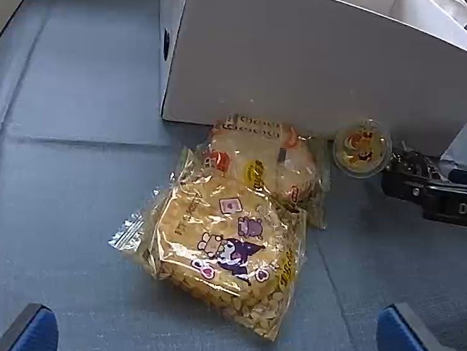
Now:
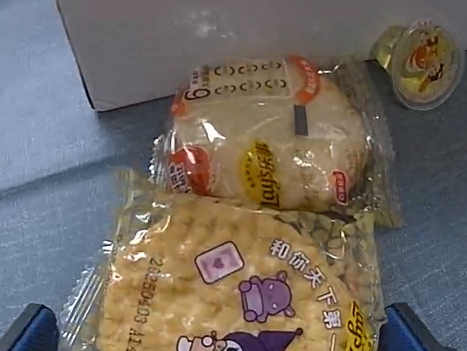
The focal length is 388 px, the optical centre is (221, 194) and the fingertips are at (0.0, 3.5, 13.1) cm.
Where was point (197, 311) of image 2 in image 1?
[215, 223]
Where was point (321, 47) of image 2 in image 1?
[303, 122]
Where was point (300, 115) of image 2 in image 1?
[282, 154]
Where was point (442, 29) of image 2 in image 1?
[378, 130]
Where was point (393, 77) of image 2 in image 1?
[339, 150]
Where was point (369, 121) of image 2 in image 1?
[320, 169]
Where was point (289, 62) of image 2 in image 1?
[283, 126]
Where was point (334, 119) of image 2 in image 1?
[300, 162]
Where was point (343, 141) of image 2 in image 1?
[302, 174]
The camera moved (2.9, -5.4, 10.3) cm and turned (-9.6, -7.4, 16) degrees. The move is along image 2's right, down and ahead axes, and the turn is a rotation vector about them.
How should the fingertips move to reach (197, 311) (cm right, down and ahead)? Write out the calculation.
Match in image 1: (215, 223)
Lens distortion: small
Corrected for the turn = (215, 223) rotated by (9.6, 7.4, -16) degrees = (264, 152)
Parallax in y = 152 - 311 = -159 px
Pixels from centre = 152 - 194 = -42 px
Depth = (focal length · move down - pixels from centre · move ahead) / parallax = (388 · (-5.4) - (-42) · 10.3) / (-159) = (-2095.2 - (-432.6)) / (-159) = -1662.6 / (-159) = 10.5 cm
Right of the camera = (x - centre x) · depth / focal length = (197 - 221) · 10.5 / 388 = -0.6 cm
Down from the camera = (y - centre y) · depth / focal length = (311 - 194) · 10.5 / 388 = 3.2 cm
Offset = (right, down, depth) - fingertips = (-0.6, 3.2, 10.5) - (0.0, 3.5, 13.1) = (-0.6, -0.3, -2.6) cm
Would closing now pinch that exact spot? yes
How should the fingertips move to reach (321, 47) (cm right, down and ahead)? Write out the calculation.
Match in image 1: (303, 122)
Lens distortion: too large to triangulate
Depth ≈ 17.2 cm
Right of the camera ≈ 4.8 cm
Down from the camera ≈ -7.1 cm
Offset = (right, down, depth) - fingertips = (4.8, -7.1, 17.2) - (0.0, 3.5, 13.1) = (4.8, -10.6, 4.1) cm
Would closing now pinch that exact spot? no
